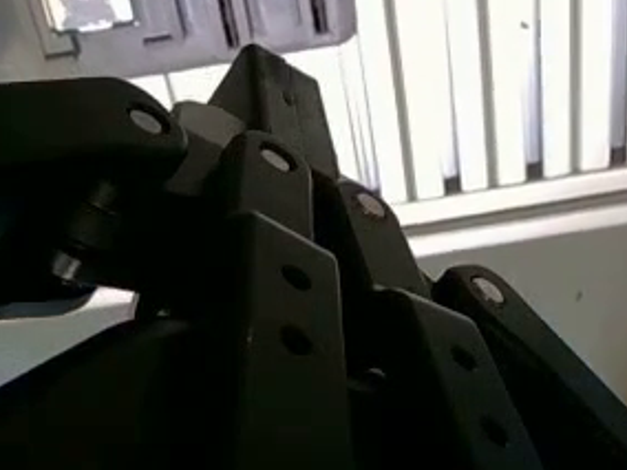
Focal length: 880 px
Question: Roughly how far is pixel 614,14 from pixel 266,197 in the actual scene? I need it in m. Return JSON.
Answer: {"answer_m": 0.318}

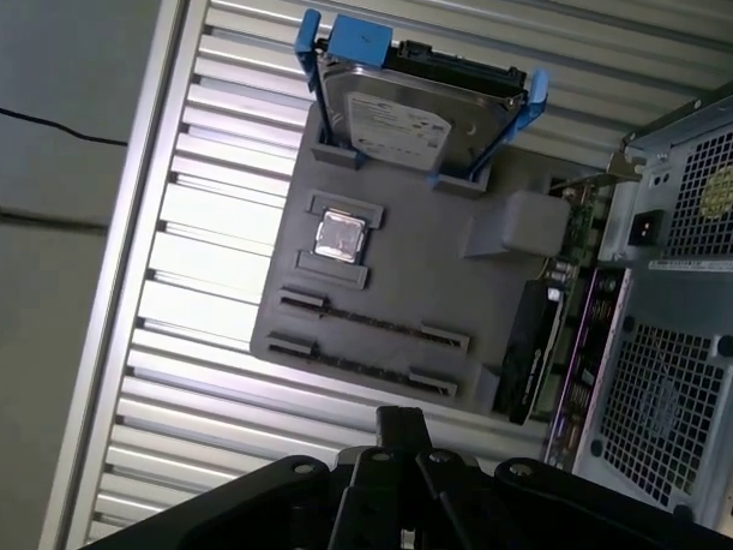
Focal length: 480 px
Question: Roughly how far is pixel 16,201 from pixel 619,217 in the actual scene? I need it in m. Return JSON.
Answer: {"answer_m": 1.292}

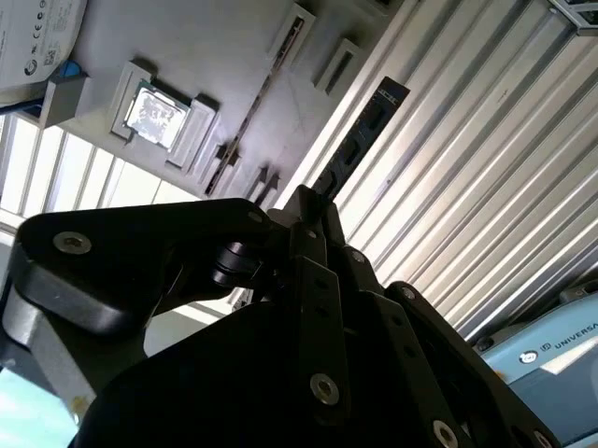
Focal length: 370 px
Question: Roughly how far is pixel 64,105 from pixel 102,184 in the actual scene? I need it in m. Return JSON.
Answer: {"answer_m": 0.073}

